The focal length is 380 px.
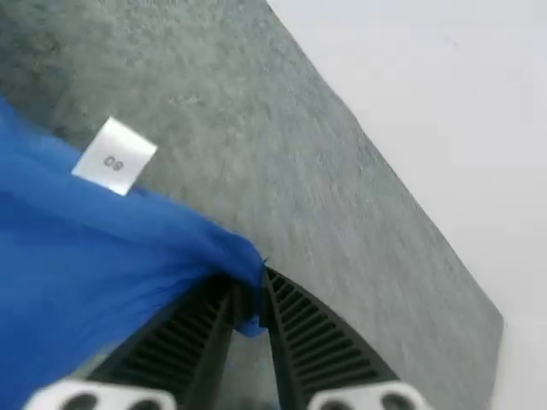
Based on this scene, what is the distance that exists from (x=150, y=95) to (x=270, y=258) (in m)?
0.155

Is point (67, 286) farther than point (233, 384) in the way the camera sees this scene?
No

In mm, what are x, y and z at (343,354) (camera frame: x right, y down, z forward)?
(14, 34, 89)

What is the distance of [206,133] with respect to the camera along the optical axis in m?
0.306

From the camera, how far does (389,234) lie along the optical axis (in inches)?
16.30

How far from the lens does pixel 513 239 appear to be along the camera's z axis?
1.518 ft

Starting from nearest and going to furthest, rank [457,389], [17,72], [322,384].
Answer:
[322,384]
[17,72]
[457,389]

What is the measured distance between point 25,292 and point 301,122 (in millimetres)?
280

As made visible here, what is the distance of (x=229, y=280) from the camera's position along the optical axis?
0.413 ft

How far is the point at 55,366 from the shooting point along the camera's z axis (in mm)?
147

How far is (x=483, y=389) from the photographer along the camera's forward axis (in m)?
0.462

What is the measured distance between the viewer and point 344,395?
0.245 feet

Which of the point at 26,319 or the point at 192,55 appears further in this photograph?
the point at 192,55

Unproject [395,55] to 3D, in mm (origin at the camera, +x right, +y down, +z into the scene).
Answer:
(115, -152, 390)

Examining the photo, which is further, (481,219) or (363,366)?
(481,219)

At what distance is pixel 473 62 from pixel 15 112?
0.369 metres

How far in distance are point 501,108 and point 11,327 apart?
40.9 cm

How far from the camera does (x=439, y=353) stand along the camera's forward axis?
0.423 metres

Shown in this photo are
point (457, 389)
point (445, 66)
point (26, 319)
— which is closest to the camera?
point (26, 319)

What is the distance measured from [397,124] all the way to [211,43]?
0.729ft

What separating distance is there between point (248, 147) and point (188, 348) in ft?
0.826

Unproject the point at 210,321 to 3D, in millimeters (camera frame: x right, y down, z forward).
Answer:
(-19, 30, 101)

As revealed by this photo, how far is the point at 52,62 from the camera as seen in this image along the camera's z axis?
9.79 inches
